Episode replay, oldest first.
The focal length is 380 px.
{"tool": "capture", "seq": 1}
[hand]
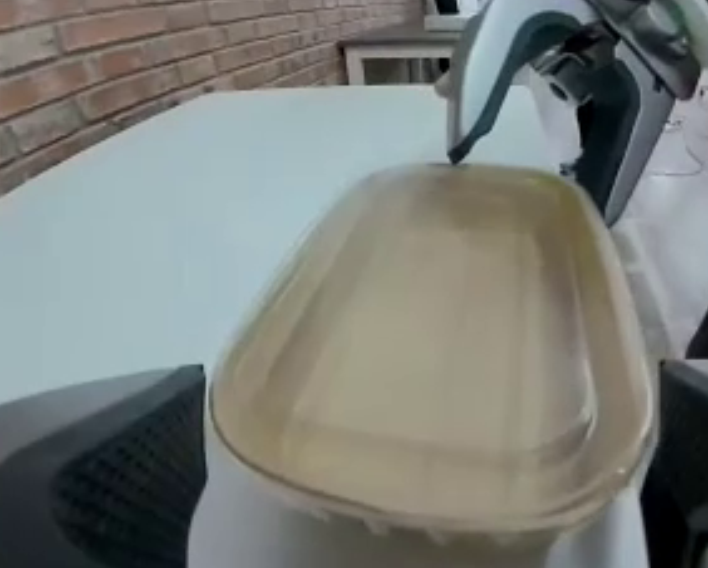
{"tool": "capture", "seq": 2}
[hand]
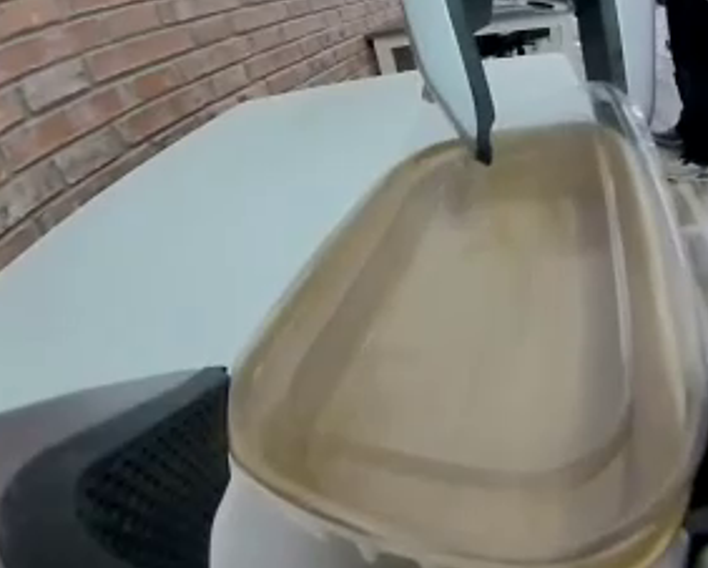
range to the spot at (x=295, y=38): 95.4 cm.
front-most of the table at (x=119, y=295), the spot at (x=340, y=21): The table at (x=119, y=295).
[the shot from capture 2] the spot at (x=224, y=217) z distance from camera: 32.7 cm.
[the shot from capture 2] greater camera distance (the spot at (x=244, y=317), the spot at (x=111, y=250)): The spot at (x=111, y=250).
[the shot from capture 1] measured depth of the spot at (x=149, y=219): 31.0 cm.
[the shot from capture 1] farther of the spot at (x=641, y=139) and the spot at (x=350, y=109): The spot at (x=350, y=109).
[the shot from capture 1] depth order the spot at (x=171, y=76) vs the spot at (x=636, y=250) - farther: The spot at (x=636, y=250).
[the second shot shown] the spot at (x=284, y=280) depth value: 23.5 cm.
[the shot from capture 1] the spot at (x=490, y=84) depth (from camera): 14.9 cm.
